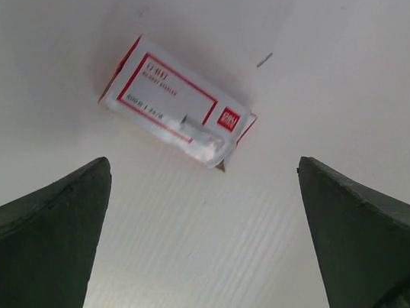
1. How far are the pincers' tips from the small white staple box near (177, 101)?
34 mm
